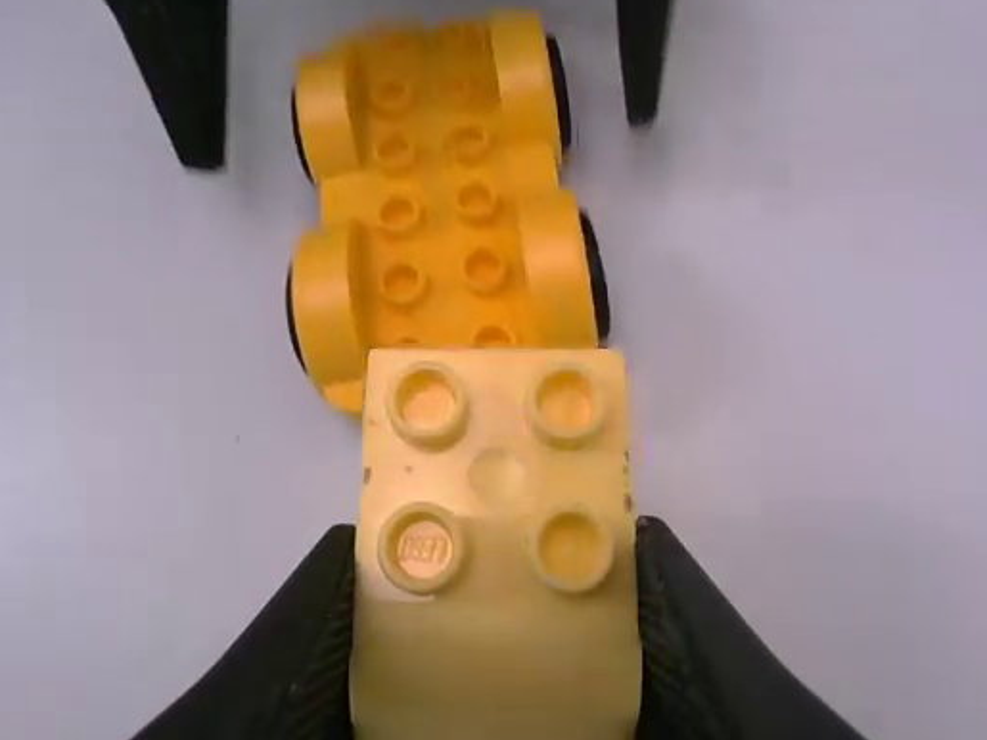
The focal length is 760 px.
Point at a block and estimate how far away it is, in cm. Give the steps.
Position in the image: (495, 618)
Opposite edges: (357, 545), (633, 545)
Span in pixels = 633 - 357 = 276 px
Actual span: about 3.1 cm
Distance = focal length * actual span / span in pixels = 760 * 3.1 / 276 = 8.5 cm
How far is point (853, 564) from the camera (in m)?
0.135
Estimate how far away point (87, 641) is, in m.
0.147
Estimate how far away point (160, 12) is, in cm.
14.5
